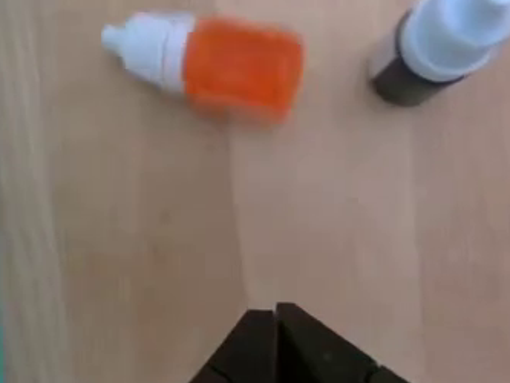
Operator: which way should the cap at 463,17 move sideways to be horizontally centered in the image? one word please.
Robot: left
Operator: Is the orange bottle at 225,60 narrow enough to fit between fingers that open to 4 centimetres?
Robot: yes
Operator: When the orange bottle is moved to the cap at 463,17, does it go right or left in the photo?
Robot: right
